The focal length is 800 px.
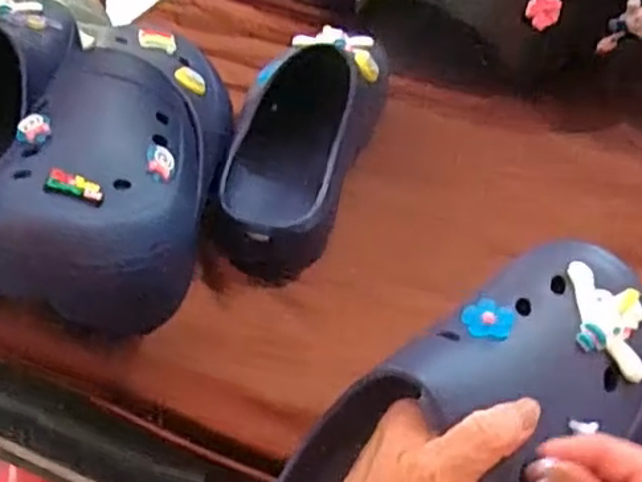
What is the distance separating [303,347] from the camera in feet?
1.646

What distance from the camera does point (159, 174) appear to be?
1.420ft

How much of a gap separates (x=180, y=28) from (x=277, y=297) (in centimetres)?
38.6

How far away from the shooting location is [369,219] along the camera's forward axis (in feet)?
1.917

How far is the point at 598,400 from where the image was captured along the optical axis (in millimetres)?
389

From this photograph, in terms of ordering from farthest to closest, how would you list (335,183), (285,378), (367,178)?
(367,178), (335,183), (285,378)

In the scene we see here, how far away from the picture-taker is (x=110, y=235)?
400 mm

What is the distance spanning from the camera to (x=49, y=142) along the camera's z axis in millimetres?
419

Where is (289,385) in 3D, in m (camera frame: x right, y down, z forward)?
(-0.020, 0.089, 0.491)

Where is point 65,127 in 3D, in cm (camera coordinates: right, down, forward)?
(-13.8, -6.1, 42.8)

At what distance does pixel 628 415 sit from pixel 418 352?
10.6cm

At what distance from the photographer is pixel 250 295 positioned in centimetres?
51.0

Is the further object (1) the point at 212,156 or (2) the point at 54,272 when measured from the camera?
(1) the point at 212,156

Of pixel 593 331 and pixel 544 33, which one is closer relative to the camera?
pixel 593 331

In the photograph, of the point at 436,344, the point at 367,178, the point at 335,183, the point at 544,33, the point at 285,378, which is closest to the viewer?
the point at 436,344

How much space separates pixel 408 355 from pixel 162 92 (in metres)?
0.222

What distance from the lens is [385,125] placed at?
66.2cm

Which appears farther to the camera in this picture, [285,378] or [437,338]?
[285,378]

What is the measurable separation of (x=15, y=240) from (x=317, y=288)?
8.08 inches

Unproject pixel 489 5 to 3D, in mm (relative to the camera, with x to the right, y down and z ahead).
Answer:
(148, -207, 706)

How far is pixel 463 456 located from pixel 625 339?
118 millimetres

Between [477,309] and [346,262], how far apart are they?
0.507 ft

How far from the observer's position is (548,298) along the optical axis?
0.416 meters
